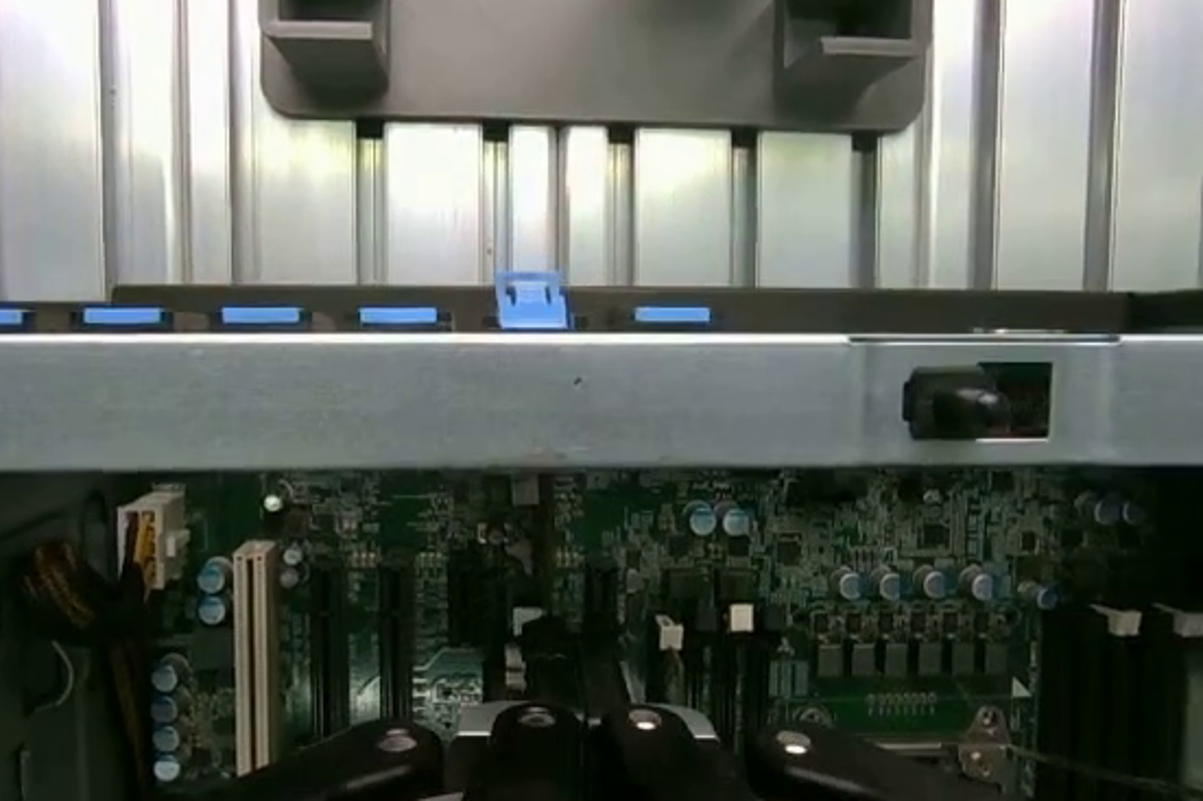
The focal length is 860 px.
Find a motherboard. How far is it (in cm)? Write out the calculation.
Location: (867, 601)
Opposite edges: (156, 635), (1102, 585)
Apparent span = √((1102 − 156)² + (635 − 585)²) = 947 px
True span ≈ 29.1 cm
Distance = focal length × true span / apparent span = 860 × 29.1 / 947 = 26.4 cm
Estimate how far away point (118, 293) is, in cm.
26.3
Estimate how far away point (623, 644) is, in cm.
26.1
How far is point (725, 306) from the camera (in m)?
0.263
